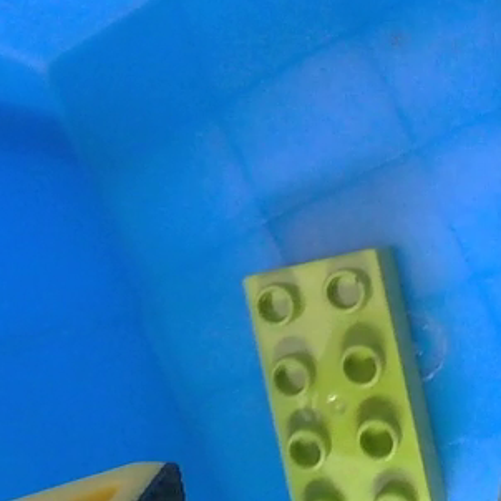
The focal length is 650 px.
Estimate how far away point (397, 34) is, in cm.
15.6
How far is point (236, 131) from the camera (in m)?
0.168
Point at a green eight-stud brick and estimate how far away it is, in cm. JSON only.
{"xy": [344, 398], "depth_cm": 14.5}
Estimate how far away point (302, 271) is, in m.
0.147
